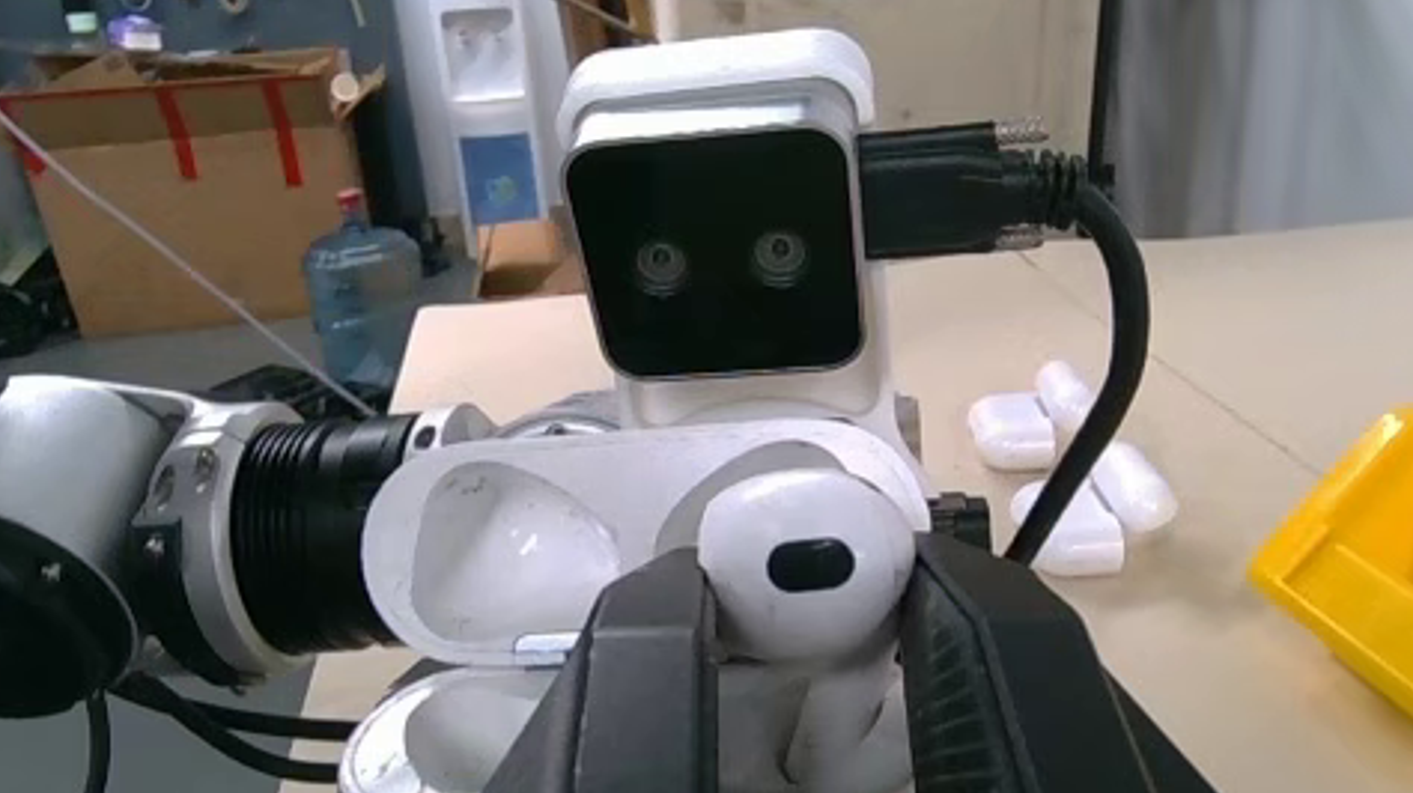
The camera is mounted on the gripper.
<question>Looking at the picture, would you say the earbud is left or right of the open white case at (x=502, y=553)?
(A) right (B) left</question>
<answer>A</answer>
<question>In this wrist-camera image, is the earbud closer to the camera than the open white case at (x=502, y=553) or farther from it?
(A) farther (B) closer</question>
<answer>B</answer>
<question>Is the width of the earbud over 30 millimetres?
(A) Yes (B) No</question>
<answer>B</answer>
